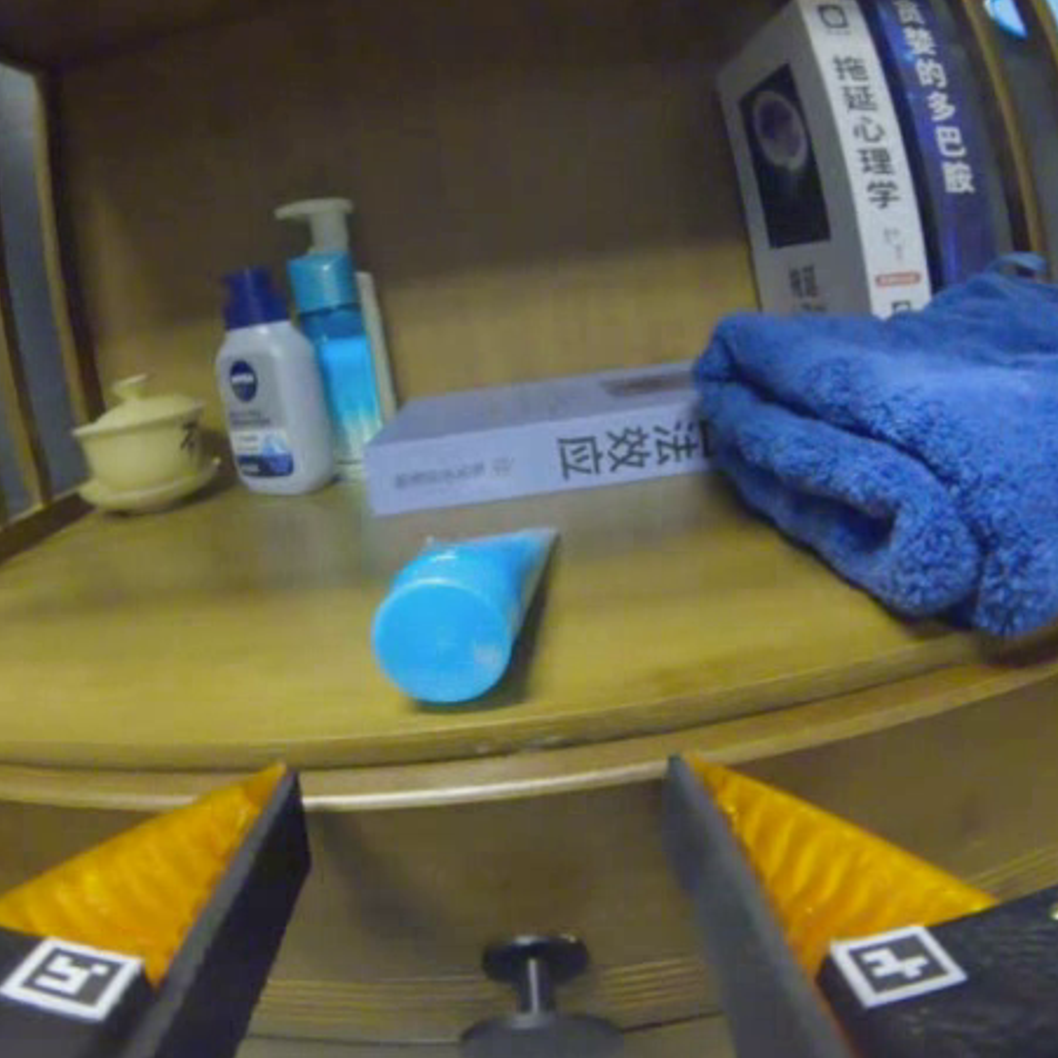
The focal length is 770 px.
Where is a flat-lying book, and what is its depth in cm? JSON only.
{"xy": [533, 439], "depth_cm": 32.8}
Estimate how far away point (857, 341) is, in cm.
22.2
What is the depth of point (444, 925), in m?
0.153
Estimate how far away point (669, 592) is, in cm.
21.3
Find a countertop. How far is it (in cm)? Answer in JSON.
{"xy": [99, 646], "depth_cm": 23.2}
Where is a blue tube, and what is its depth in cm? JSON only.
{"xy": [460, 613], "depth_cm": 16.5}
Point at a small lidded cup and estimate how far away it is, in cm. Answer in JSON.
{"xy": [144, 439], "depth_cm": 39.8}
